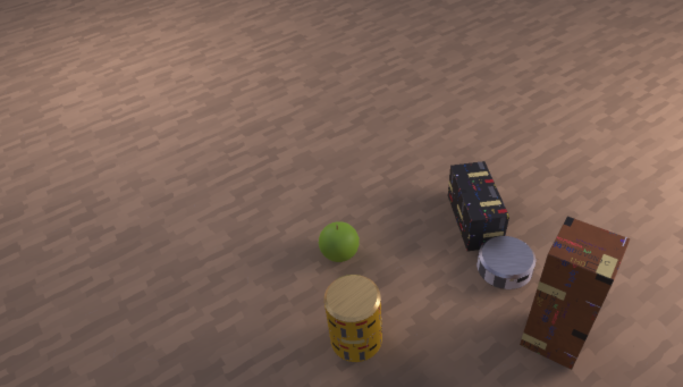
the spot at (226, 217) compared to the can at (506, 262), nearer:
the can at (506, 262)
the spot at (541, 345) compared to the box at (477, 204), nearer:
the spot at (541, 345)
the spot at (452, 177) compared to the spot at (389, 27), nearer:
the spot at (452, 177)
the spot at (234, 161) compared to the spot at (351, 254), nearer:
the spot at (351, 254)
